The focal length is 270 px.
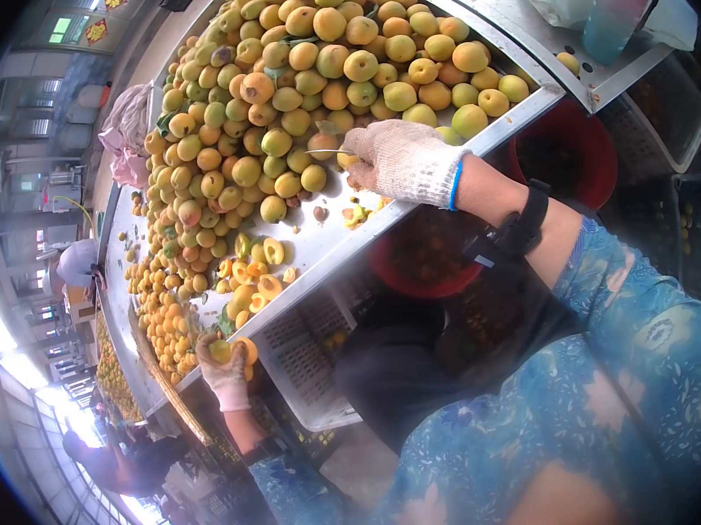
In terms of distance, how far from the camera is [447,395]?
34.3 centimetres

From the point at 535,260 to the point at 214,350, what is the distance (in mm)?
482

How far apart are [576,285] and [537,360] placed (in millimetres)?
91

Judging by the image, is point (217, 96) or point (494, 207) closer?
point (494, 207)

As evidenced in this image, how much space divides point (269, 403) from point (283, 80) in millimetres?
832

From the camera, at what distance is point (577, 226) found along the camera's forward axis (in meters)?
0.176

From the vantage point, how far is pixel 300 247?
0.460m

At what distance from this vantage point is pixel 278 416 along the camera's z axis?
753 millimetres

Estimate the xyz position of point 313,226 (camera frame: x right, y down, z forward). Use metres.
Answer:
(-0.061, -0.060, 0.442)

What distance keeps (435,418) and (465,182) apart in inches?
9.96

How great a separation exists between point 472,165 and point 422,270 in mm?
419

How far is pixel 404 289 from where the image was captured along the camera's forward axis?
58.8cm

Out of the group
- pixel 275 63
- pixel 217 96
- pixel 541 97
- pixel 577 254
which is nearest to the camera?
pixel 577 254

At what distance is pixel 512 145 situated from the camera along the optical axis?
41.9 centimetres

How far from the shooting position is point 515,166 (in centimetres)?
42.7

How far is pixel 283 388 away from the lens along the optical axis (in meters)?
0.713

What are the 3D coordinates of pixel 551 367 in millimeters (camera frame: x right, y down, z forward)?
(190, 102, 192)

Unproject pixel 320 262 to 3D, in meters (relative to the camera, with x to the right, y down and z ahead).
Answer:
(-0.043, 0.001, 0.388)

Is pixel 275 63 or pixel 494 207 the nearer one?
pixel 494 207

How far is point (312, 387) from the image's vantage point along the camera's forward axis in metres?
0.794

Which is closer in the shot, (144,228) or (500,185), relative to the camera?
(500,185)

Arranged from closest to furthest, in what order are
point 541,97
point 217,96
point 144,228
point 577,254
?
point 577,254 < point 541,97 < point 217,96 < point 144,228

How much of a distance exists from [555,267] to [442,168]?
13.7cm
